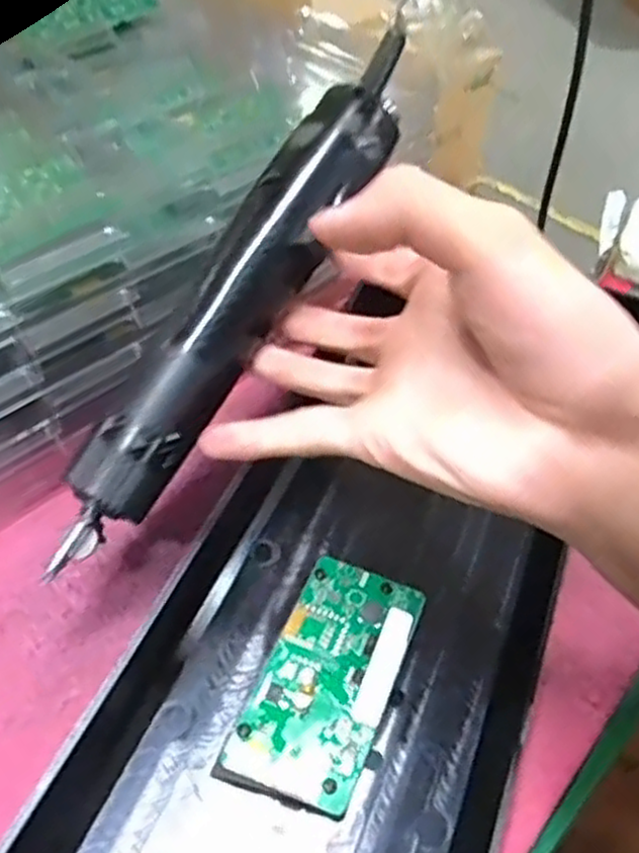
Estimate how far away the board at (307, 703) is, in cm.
30.0
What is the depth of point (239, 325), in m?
0.289
